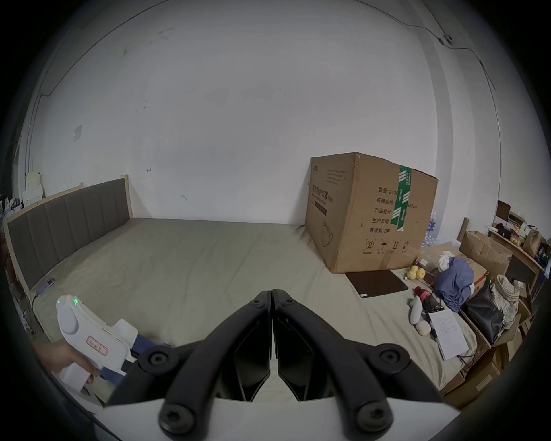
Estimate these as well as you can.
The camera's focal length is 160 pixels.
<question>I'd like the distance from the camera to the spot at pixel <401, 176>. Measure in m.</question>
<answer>0.522 m</answer>
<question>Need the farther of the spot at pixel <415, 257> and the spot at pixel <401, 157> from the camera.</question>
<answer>The spot at pixel <401, 157></answer>
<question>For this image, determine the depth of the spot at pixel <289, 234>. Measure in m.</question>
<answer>1.017 m</answer>
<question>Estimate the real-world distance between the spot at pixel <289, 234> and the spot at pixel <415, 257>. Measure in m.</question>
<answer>0.774 m</answer>
